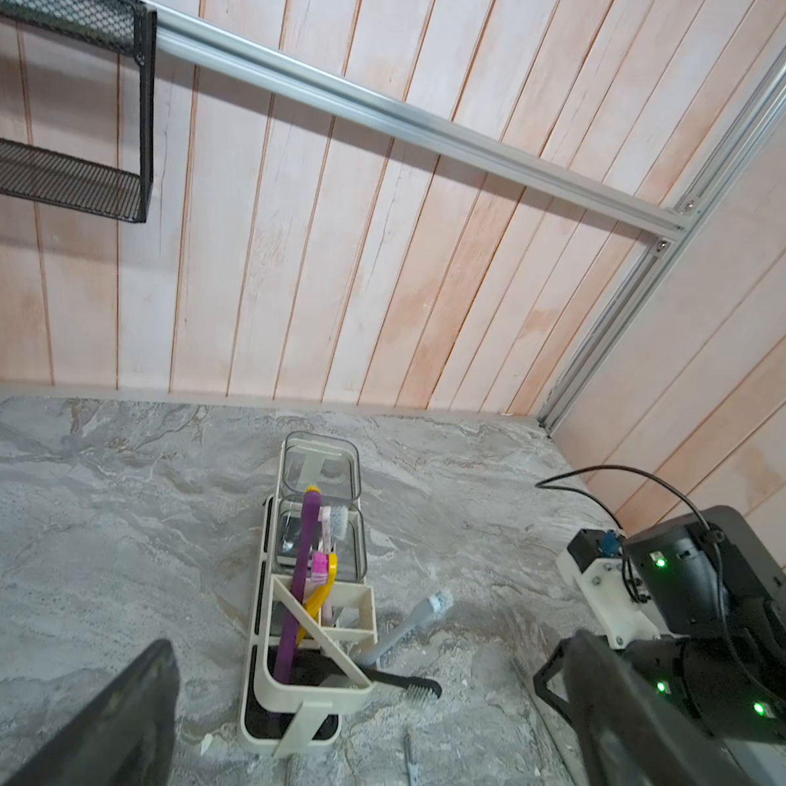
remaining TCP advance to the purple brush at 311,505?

7.1 inches

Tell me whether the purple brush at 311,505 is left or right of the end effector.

Left

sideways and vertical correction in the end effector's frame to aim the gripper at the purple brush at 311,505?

Left by 1.6 inches, down by 4.3 inches

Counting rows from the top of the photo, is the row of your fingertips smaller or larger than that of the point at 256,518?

Larger

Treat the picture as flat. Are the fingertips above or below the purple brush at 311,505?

Below

